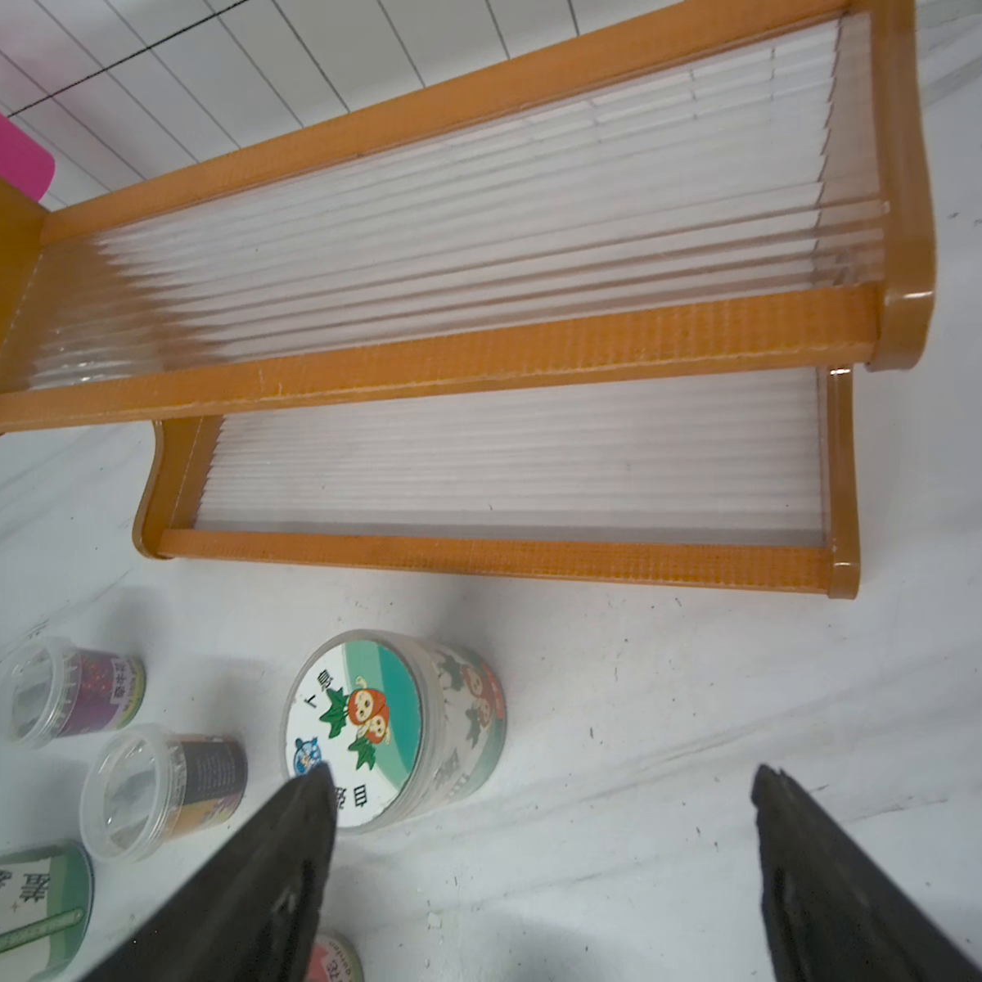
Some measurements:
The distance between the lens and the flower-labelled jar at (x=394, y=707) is 24.9 centimetres.
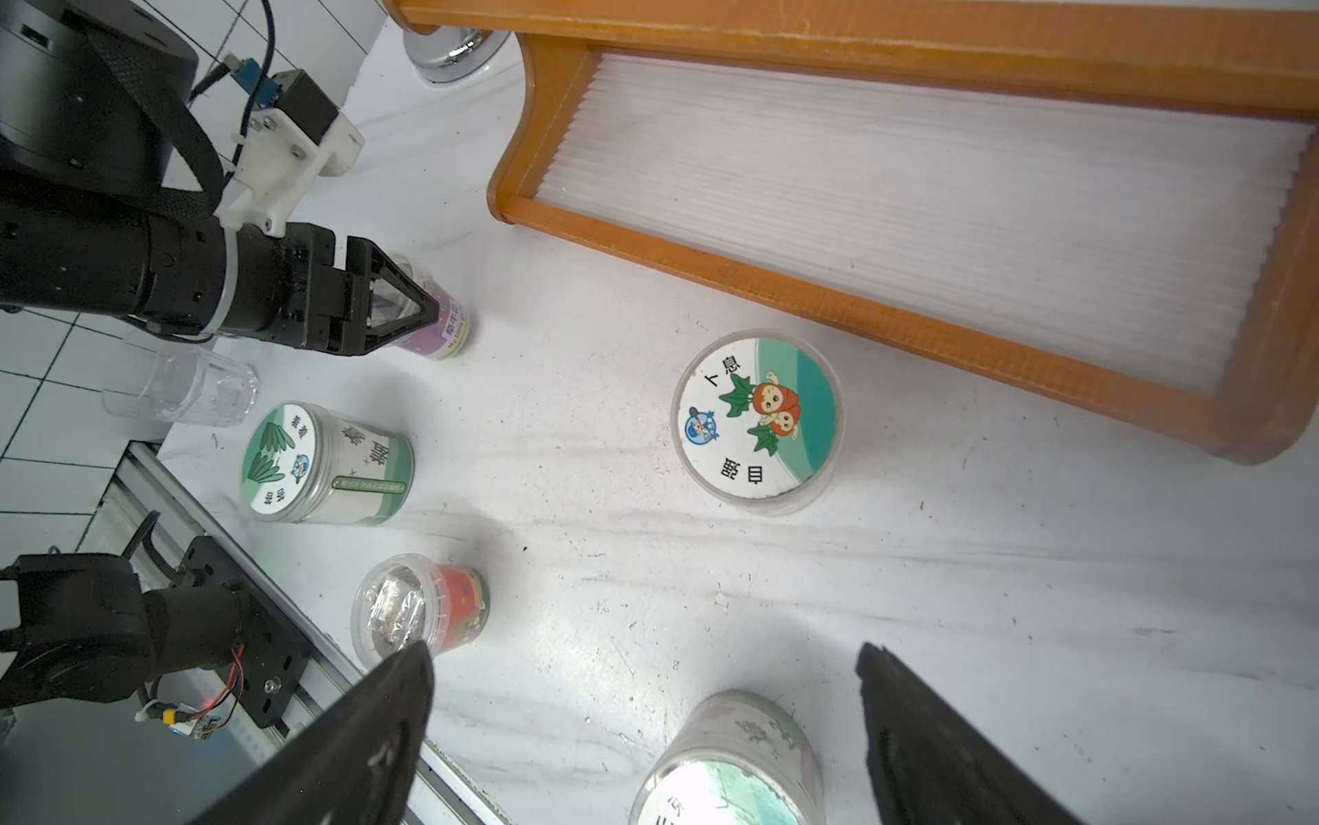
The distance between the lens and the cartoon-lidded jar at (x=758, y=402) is 22.4 centimetres.
